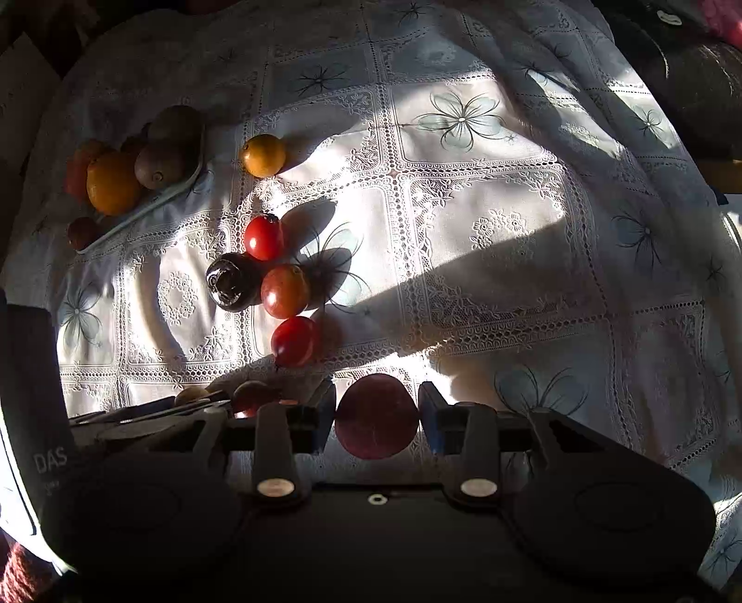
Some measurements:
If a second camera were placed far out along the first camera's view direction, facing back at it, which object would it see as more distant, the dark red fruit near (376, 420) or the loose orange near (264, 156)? The dark red fruit.
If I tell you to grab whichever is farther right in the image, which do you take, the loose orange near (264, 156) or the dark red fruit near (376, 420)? The dark red fruit.
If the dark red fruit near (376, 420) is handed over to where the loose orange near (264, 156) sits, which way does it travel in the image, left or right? Left.
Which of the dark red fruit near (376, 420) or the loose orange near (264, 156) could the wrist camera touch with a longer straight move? The loose orange.
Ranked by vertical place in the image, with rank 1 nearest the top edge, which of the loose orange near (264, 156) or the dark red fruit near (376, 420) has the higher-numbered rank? The dark red fruit.
